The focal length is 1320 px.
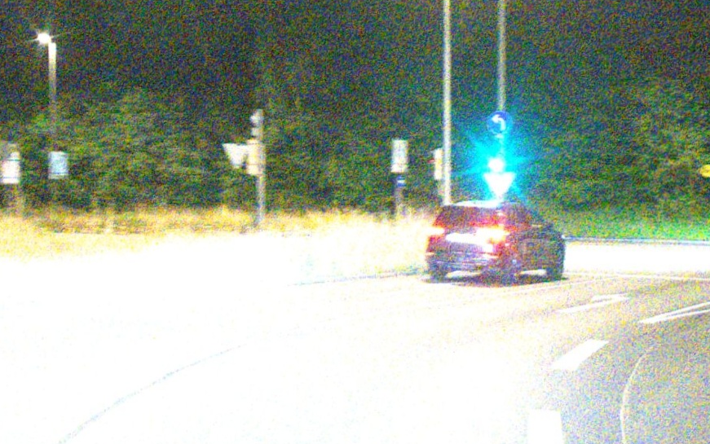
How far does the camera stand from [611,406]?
11.2 m

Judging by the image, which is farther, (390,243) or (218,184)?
(218,184)

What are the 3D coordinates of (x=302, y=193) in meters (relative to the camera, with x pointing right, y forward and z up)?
(-2.88, 70.65, 1.48)

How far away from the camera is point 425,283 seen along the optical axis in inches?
1005

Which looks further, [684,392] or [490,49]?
[490,49]

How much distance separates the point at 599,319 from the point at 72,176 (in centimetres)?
6166

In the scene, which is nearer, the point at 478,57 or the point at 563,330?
the point at 563,330

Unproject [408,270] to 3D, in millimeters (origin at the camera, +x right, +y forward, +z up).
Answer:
(1112, 28031, -986)

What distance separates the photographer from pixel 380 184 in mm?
67790

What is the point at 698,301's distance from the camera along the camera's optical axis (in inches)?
917

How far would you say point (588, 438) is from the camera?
31.4 feet

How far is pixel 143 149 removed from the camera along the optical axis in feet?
243

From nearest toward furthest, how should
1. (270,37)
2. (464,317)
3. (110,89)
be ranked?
1. (464,317)
2. (270,37)
3. (110,89)

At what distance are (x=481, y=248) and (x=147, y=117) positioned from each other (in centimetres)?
5112

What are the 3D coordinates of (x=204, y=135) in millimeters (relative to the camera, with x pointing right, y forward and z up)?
(-8386, 73008, 4601)

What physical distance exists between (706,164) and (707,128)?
6.10 feet

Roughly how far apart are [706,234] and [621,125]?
316 inches

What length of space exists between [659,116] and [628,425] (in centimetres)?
5143

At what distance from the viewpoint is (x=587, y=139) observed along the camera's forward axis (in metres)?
62.4

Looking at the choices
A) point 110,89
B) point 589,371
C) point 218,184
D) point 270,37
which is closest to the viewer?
point 589,371

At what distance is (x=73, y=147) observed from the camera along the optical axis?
7696cm

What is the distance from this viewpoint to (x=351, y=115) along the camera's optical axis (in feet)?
229

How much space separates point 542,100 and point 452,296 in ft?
139
